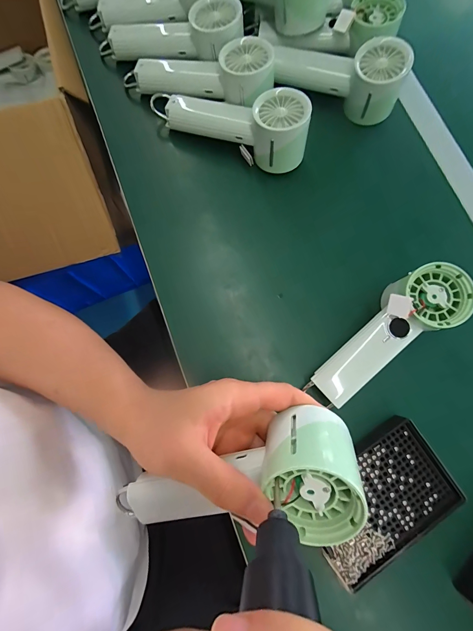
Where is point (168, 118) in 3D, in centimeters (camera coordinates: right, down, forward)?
(-8.4, -24.3, 35.7)

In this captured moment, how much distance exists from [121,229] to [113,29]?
1.291ft

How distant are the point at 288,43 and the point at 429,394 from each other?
47.2 cm

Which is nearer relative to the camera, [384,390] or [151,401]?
[151,401]

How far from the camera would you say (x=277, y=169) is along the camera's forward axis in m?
0.356

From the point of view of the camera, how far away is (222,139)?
14.16 inches

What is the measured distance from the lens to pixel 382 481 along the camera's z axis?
0.927 feet

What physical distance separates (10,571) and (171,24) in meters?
0.583

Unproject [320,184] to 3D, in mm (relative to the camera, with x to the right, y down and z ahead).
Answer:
(108, -169, 375)

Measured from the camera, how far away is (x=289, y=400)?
21.7 centimetres

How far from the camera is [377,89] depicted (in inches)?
13.24

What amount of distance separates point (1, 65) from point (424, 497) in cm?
112.8

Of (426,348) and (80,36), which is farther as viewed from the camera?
(80,36)

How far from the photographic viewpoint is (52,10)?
538mm

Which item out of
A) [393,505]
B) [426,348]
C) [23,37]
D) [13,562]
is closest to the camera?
[13,562]

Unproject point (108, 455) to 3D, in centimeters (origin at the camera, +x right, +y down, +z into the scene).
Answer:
(-14.0, 15.3, 31.7)

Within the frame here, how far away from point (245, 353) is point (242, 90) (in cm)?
30.2

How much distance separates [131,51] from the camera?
37.5 centimetres

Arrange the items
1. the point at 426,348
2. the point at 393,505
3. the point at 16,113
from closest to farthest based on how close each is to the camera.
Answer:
the point at 393,505 < the point at 426,348 < the point at 16,113

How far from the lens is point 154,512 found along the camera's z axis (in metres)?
0.229

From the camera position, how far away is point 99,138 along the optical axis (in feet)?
1.620

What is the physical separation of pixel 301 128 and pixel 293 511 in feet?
1.142

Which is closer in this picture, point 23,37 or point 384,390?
point 384,390
